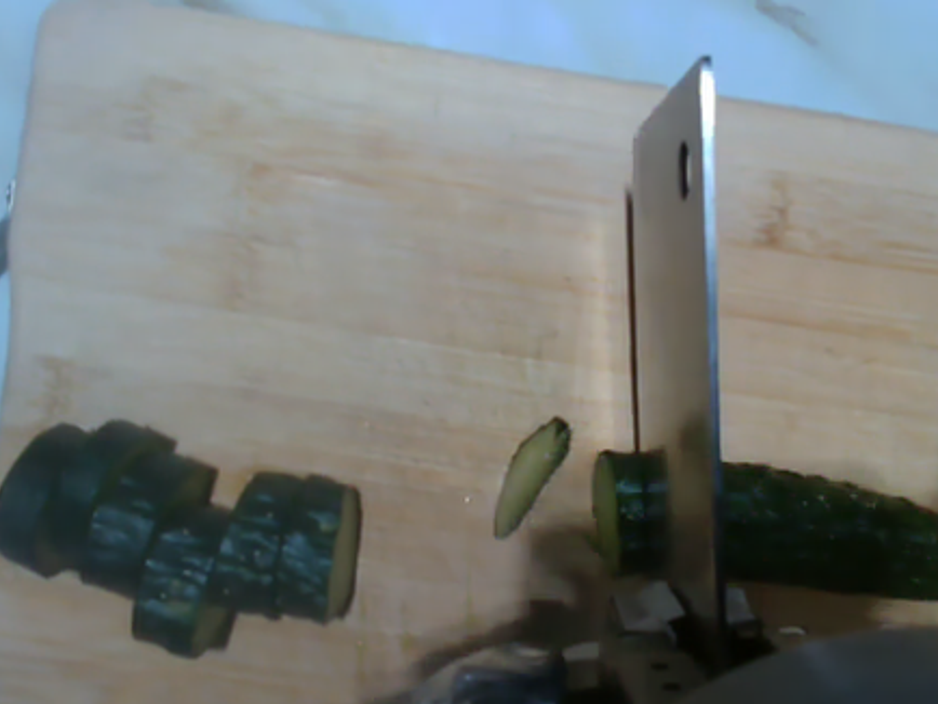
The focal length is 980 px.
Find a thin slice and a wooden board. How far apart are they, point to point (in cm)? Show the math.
Thin slice: at (530, 476), depth ≈ 26.3 cm
Wooden board: at (342, 238), depth ≈ 26.4 cm
Gap across the image ≈ 8.2 cm
Depth gap = 26.4 − 26.3 = 0.1 cm
Straight-line distance = √(gap across the image² + depth gap²) = √(8.2² + 0.1²) = 8.2 cm
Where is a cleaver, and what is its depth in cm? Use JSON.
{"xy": [671, 325], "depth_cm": 17.7}
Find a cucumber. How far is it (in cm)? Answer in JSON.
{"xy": [822, 530], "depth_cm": 22.5}
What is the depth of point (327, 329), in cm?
26.5
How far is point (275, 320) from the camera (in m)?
0.264
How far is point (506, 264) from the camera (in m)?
0.265
